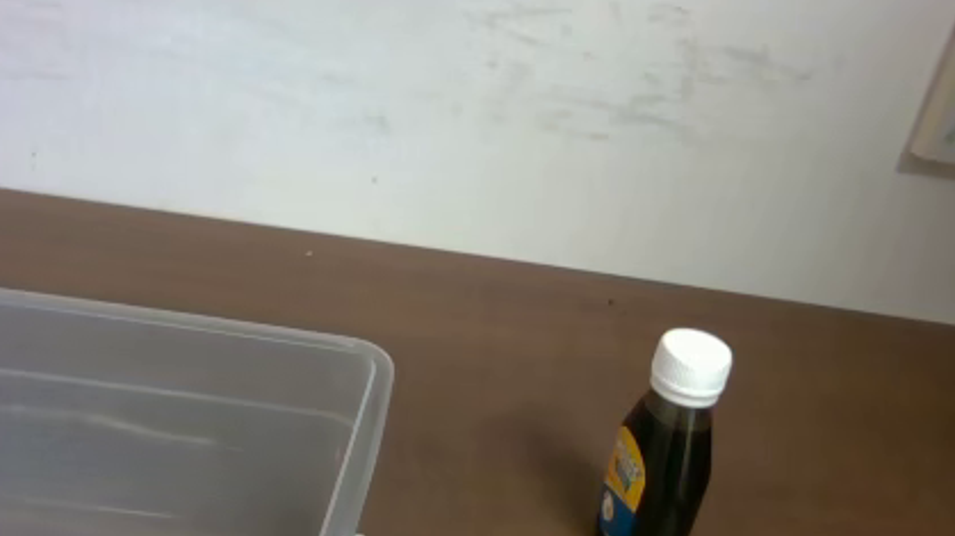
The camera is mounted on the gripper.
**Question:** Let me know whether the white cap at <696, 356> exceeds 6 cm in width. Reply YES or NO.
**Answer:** NO.

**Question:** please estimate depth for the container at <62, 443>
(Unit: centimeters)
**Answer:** It's about 29.6 cm away.

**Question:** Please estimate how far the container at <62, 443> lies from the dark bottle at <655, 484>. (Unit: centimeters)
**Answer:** I'd say 24.3 cm.

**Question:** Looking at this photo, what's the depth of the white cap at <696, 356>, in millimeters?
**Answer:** About 294 mm.

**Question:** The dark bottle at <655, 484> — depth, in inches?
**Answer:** About 12.3 in from the camera.

